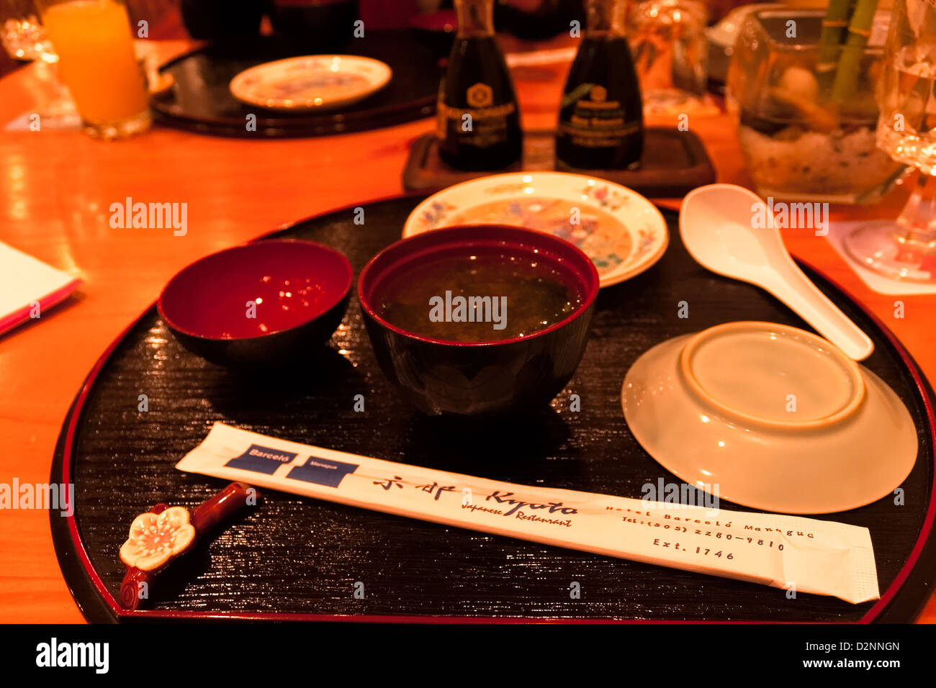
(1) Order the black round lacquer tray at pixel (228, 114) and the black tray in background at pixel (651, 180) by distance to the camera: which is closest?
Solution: the black tray in background
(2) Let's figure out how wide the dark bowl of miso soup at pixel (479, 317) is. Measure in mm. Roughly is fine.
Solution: roughly 91 mm
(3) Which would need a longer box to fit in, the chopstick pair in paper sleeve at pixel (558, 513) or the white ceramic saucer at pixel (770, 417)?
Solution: the chopstick pair in paper sleeve
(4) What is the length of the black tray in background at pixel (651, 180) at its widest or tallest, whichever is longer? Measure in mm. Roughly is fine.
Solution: roughly 189 mm
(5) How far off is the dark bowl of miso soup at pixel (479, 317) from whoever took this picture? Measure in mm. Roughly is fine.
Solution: roughly 407 mm
